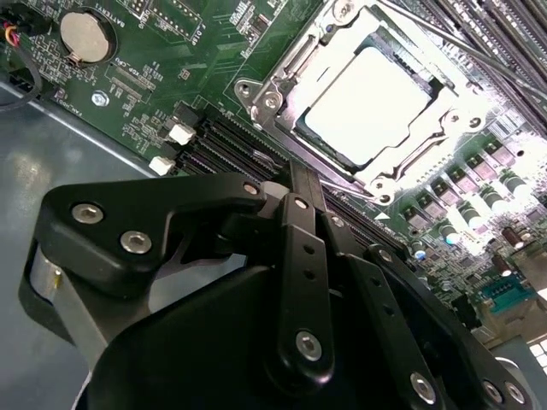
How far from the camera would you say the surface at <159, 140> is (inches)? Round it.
7 in
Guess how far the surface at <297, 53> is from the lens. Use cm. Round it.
14 cm
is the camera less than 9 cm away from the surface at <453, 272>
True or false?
false
